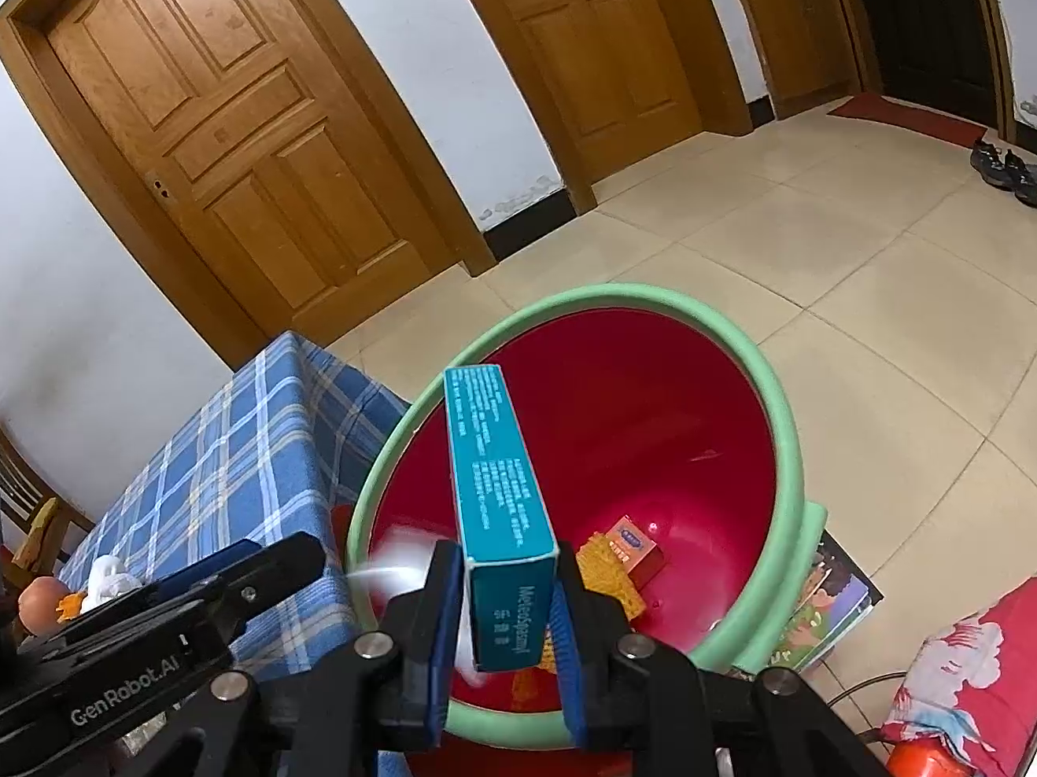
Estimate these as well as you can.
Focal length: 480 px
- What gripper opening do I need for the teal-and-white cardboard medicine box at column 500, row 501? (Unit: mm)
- I'd estimate 20mm.
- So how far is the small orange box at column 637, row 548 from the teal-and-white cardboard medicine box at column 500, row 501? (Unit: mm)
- About 316mm apart.
